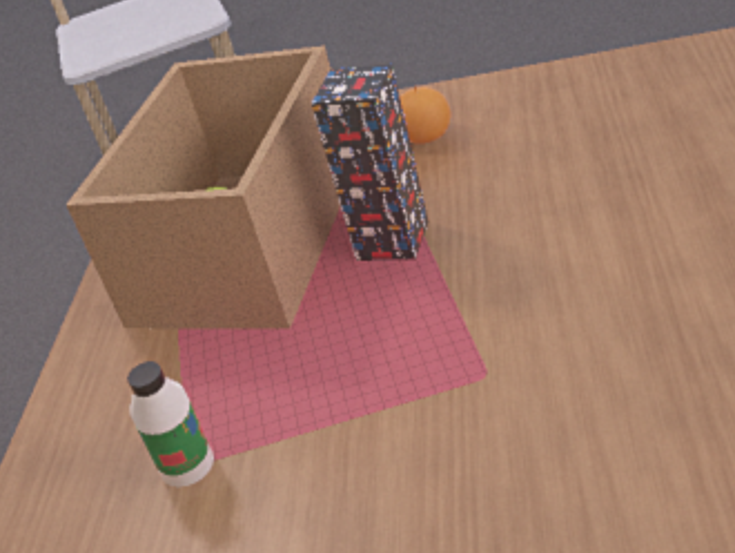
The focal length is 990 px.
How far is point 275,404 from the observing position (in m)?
0.940

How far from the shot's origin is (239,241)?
37.75 inches

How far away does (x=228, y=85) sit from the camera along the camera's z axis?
1.190 m

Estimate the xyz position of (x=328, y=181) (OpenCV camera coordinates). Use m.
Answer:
(-0.048, -0.112, 1.141)

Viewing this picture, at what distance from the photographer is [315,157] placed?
3.614 ft

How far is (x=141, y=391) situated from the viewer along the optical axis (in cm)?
82.6

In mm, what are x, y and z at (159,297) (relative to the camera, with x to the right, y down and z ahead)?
(-224, 21, 1038)

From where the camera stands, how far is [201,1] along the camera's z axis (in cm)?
253.1

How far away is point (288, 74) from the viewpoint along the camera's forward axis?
116.1 centimetres

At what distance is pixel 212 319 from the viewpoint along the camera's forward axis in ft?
3.416

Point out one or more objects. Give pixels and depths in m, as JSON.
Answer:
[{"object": "bottle", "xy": [168, 427], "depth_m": 0.841}, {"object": "box", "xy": [370, 161], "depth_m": 0.994}]

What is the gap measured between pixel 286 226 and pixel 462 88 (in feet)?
1.428

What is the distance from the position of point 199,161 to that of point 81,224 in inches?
10.68
